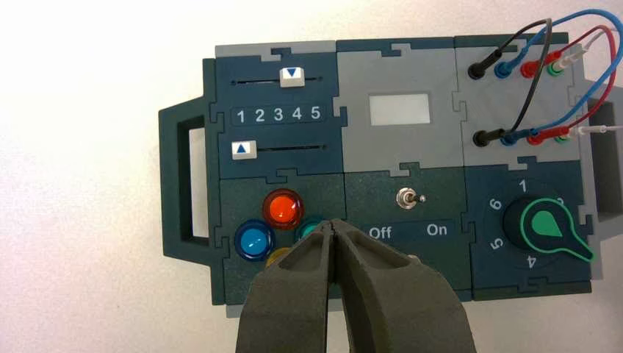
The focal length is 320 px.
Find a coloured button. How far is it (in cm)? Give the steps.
Location: (283, 208)
Edge pixels: (262, 209), (303, 209)
Span in pixels = 303 - 262 = 41 px
True span ≈ 3.2 cm
Depth = focal length × true span / span in pixels = 320 × 3.2 / 41 = 25.0 cm
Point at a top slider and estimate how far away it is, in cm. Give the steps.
Location: (291, 76)
Edge pixels: (280, 77), (304, 77)
Span in pixels = 304 - 280 = 24 px
True span ≈ 1.9 cm
Depth = focal length × true span / span in pixels = 320 × 1.9 / 24 = 25.3 cm
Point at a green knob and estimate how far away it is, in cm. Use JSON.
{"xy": [547, 226], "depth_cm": 23.7}
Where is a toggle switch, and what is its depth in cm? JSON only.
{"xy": [405, 198], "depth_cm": 25.6}
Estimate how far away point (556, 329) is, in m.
0.343
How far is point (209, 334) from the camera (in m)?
0.334
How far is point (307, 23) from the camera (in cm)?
34.8
